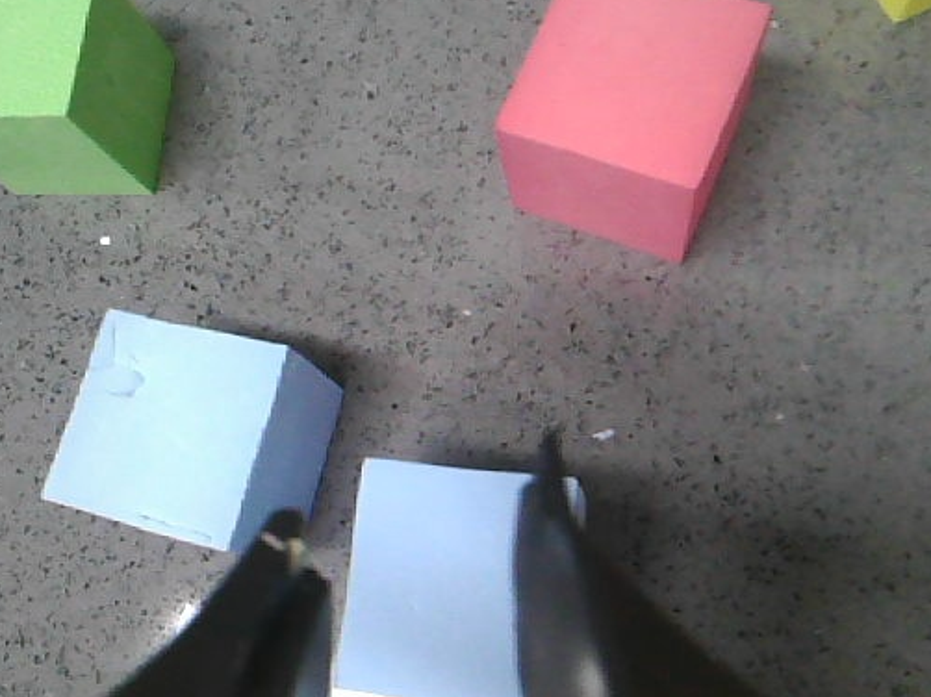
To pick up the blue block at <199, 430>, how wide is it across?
3.1 inches

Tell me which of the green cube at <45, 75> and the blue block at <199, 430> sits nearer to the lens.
the blue block

